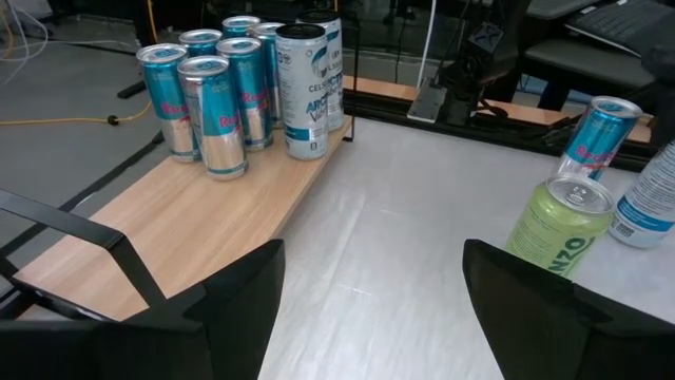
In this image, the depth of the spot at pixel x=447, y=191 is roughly 0.477 metres.
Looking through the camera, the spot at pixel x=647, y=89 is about 0.455 metres away.
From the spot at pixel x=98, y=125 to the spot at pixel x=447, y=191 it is 2.534 metres.
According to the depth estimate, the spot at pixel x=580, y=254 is 0.296 metres from the camera.
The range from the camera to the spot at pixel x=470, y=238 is 0.413 metres.
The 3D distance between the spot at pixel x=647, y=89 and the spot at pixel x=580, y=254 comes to 0.323 metres.
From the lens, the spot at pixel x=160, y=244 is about 0.329 metres away.
